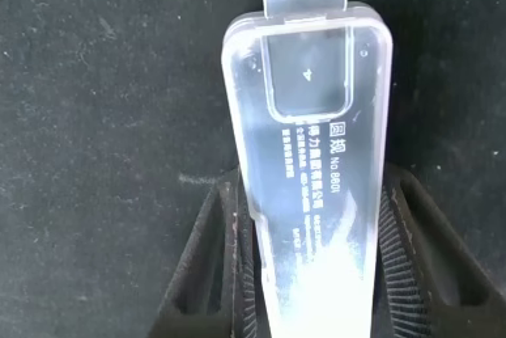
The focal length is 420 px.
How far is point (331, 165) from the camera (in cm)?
10.1
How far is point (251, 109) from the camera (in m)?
0.092
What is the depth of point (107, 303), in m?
0.149
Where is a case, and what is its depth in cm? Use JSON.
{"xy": [309, 195], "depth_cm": 10.7}
